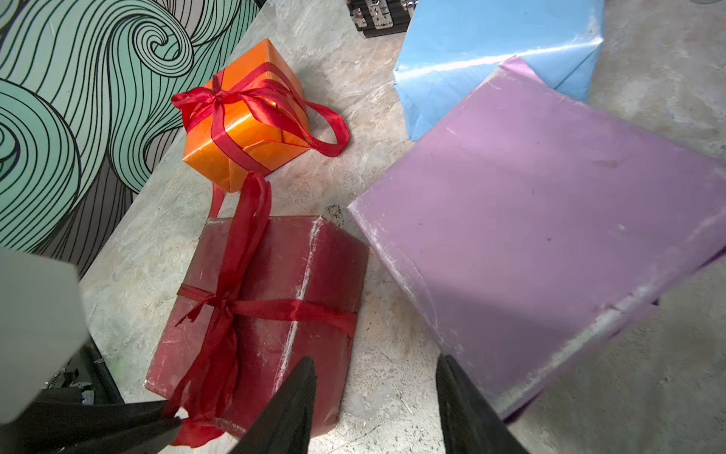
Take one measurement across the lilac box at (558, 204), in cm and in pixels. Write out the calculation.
Physical span ~ 13.4 cm
Endpoints: (425, 322), (643, 130)
Span in pixels = sqrt((643 - 425)**2 + (322 - 130)**2) = 290 px
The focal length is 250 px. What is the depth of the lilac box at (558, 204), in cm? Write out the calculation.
Distance = focal length * physical span / span in pixels = 250 * 13.4 / 290 = 11.6 cm
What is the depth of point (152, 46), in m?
0.529
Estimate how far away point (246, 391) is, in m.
0.155
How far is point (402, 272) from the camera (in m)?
0.140
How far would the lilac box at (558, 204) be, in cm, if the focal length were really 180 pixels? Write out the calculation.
Distance = focal length * physical span / span in pixels = 180 * 13.4 / 290 = 8.3 cm
